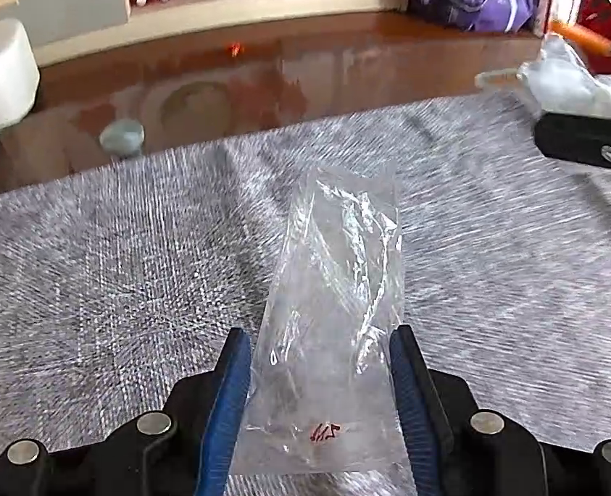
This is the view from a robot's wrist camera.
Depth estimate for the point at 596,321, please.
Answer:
about 26.9 cm
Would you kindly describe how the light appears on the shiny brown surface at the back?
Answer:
Glossy, with visible reflections
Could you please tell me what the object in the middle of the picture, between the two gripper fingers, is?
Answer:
It is a clear plastic bag with a small red marking near its lower end.
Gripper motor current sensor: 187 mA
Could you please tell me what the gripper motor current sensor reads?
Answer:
The gripper motor current sensor reads 187 mA.
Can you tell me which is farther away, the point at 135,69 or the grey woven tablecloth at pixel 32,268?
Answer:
the point at 135,69
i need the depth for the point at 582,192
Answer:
about 34.6 cm
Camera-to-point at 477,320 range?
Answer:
about 27.2 cm
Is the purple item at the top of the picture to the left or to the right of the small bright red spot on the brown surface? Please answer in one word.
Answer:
Right
